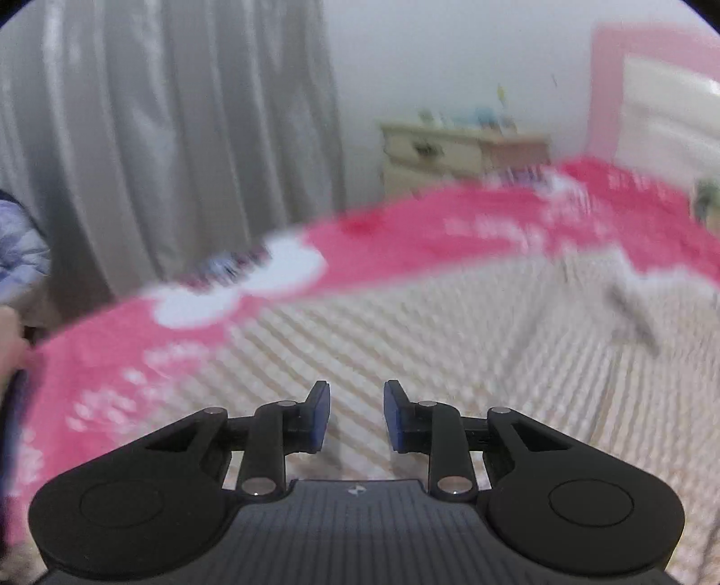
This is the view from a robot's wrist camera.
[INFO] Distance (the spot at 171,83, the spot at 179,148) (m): 0.24
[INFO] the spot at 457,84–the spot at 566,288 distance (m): 1.21
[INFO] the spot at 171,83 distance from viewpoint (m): 0.79
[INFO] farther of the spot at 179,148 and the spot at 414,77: spot at 414,77
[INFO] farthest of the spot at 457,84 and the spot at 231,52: spot at 457,84
